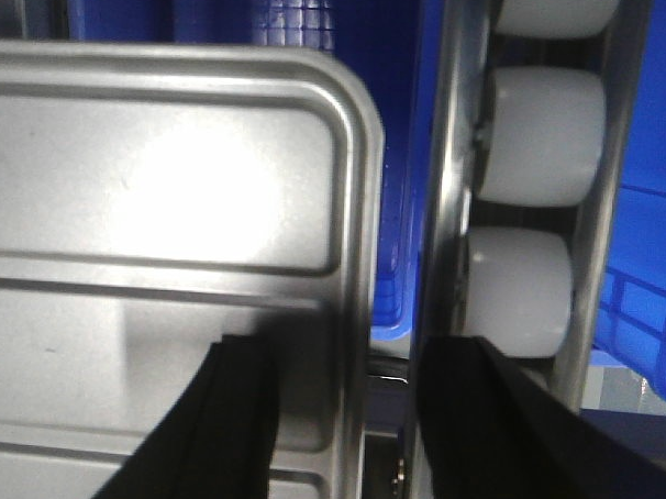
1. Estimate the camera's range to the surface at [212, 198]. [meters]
0.120 m
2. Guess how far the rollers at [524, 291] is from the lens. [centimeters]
13.0 cm
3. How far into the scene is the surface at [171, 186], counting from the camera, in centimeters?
12.1 cm
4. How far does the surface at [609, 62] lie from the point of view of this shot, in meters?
0.126 m
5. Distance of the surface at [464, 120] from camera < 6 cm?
no
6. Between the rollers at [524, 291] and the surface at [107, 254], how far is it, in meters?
0.099 m
